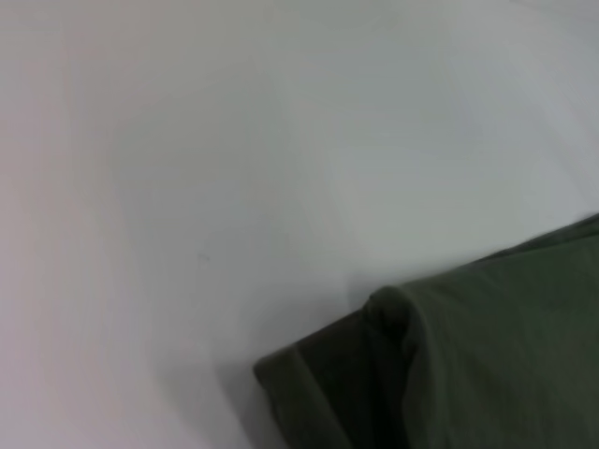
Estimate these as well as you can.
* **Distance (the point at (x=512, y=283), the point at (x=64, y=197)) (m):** 0.217
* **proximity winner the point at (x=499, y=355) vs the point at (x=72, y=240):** point at (x=72, y=240)
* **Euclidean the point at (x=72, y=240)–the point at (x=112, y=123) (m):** 0.062
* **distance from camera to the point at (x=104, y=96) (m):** 0.250
